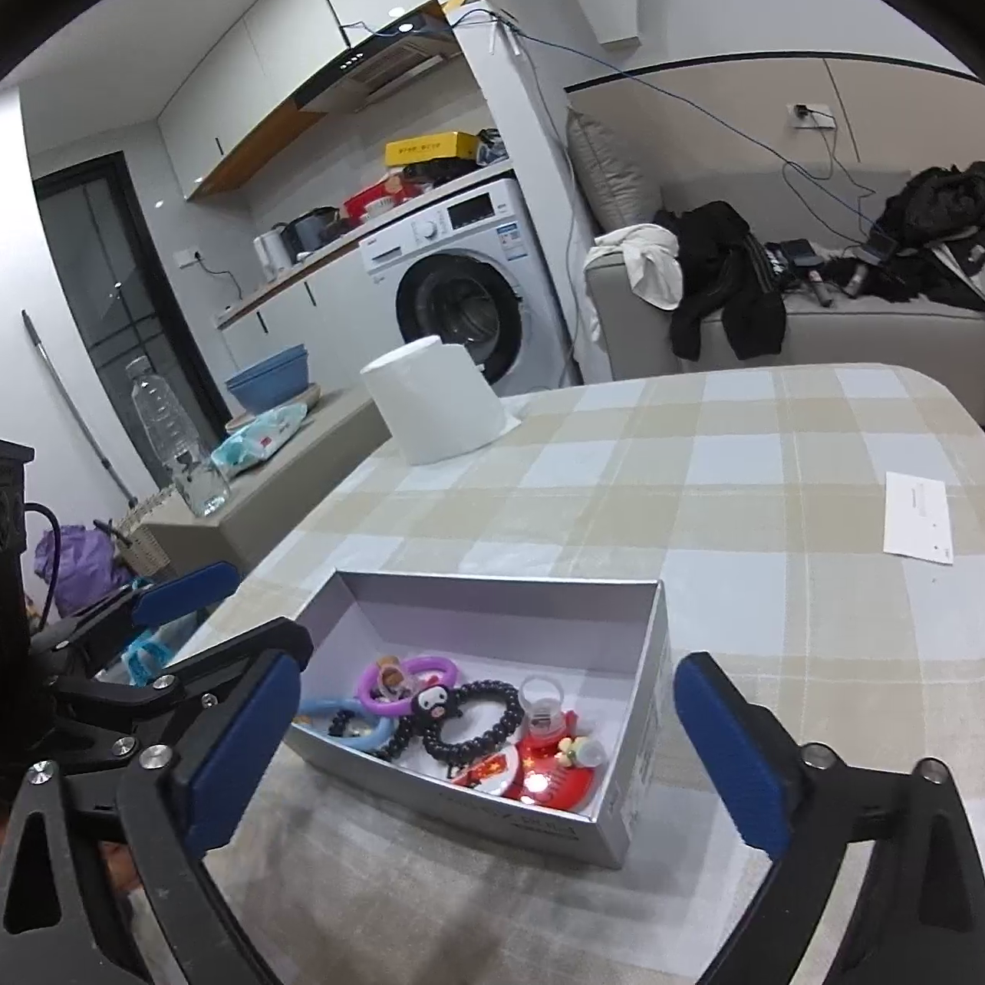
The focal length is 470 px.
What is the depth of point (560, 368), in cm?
141.4
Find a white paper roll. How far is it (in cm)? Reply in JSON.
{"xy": [439, 408], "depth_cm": 48.2}
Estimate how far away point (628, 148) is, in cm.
103.8
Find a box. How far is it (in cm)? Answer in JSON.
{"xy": [435, 145], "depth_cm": 116.2}
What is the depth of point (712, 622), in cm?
22.1
